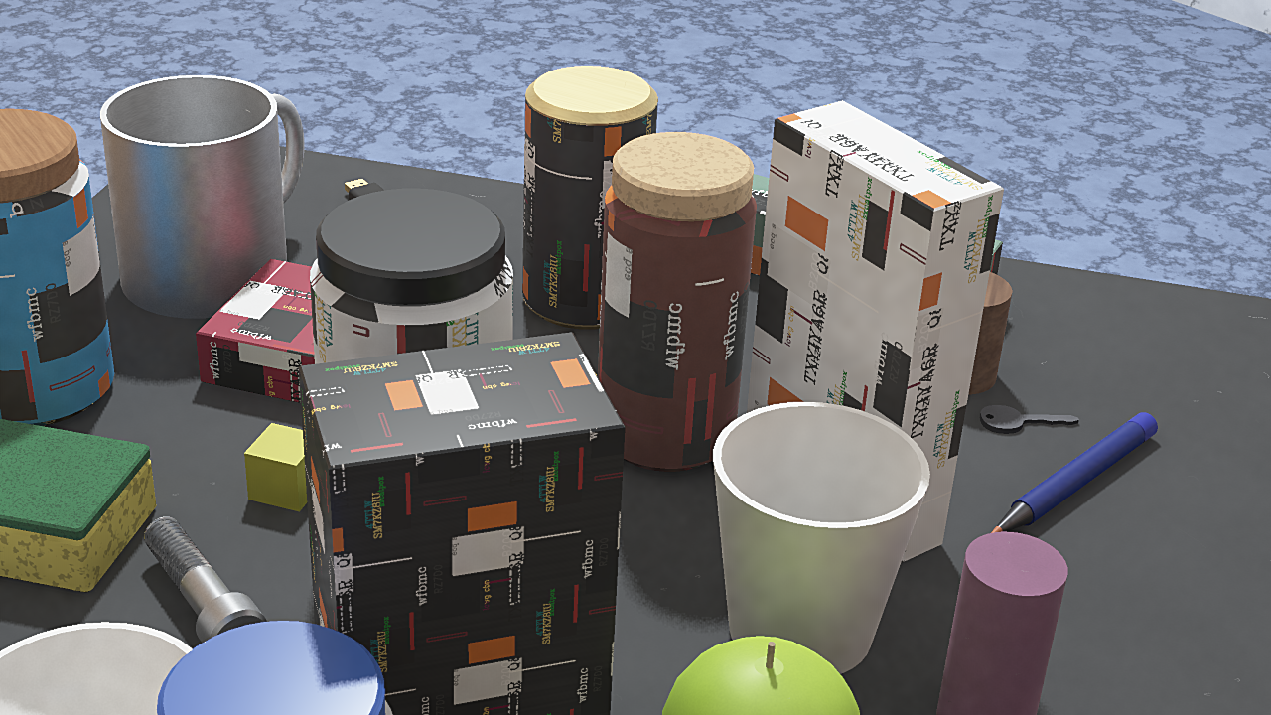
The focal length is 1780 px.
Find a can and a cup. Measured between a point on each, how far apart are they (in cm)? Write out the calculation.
Can: pixel (574, 183), depth ≈ 87.3 cm
Cup: pixel (807, 560), depth ≈ 65.9 cm
Gap in the image plane ≈ 18.6 cm
Depth gap = 87.3 - 65.9 = 21.4 cm
Total distance = √(gap in the image plane² + depth gap²) = √(18.6² + 21.4²) = 28.4 cm
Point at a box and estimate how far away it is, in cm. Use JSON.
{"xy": [874, 284], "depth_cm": 71.0}
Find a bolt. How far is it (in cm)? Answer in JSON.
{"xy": [199, 581], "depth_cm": 70.6}
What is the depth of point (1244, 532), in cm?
79.8
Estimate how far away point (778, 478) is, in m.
0.726
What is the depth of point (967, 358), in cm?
72.6
